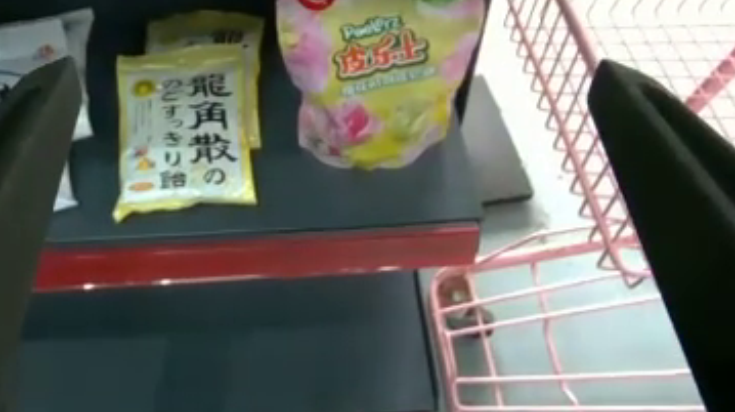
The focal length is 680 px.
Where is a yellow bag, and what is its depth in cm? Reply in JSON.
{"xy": [185, 154], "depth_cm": 63.8}
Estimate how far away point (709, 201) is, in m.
0.088
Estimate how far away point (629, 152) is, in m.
0.109
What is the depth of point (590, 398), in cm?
94.6
